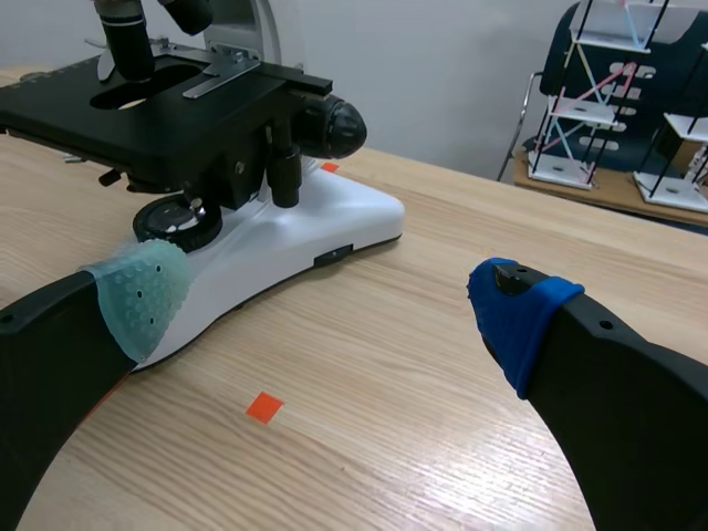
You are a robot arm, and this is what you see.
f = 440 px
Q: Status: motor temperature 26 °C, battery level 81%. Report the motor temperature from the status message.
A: The motor temperature is 26 °C.
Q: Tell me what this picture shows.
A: A microscope with a black stage and white base stands on a light wooden table, with two black gripper fingers in the foreground.
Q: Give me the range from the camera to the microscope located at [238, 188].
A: 13.2in
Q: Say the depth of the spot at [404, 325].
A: 14.7in
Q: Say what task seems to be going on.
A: A gripper with two open fingers seems to be working at or approaching a microscope on a table.
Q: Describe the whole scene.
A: Two black gripper fingers, one tipped in translucent pale green and the other in blue, reach over a light wood-grain table. A microscope with a white base and black stage stands at the left, and small orange-red squares mark the tabletop. In the background are a plain pale wall, a dark blue chair and some white tiered stands with black rods.
